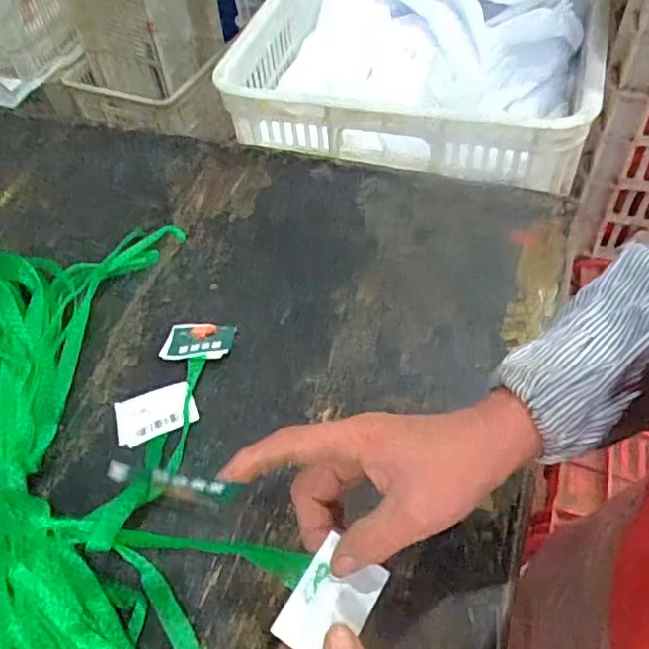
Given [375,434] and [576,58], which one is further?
[576,58]

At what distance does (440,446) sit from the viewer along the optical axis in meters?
0.320

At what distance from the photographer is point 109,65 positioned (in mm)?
1751

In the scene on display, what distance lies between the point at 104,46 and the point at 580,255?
1.476 m

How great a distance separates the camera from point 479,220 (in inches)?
23.93

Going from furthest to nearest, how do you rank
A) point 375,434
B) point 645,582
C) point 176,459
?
point 176,459 > point 375,434 > point 645,582

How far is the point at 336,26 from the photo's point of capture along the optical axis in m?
0.926

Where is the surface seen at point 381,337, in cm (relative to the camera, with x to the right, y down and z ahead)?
(5.1, 1.1, 53.5)

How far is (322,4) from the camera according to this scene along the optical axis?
0.920 meters

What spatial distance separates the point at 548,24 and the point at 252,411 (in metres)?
0.655

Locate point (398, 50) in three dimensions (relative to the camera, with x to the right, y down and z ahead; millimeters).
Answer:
(103, -381, 843)

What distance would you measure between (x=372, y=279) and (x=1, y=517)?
34.7 cm

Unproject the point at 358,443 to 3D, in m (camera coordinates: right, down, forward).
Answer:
(0.018, 0.063, 0.320)

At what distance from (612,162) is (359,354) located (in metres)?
0.420

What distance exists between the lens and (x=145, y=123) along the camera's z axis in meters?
1.829

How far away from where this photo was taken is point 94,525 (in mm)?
399

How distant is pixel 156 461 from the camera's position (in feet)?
1.574

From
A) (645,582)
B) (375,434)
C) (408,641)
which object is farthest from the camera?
(408,641)

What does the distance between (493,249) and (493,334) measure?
0.100 metres

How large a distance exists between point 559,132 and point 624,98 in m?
0.127

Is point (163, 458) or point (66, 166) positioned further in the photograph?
point (66, 166)

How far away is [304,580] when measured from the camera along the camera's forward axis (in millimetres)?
320

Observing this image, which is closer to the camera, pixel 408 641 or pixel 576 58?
pixel 408 641
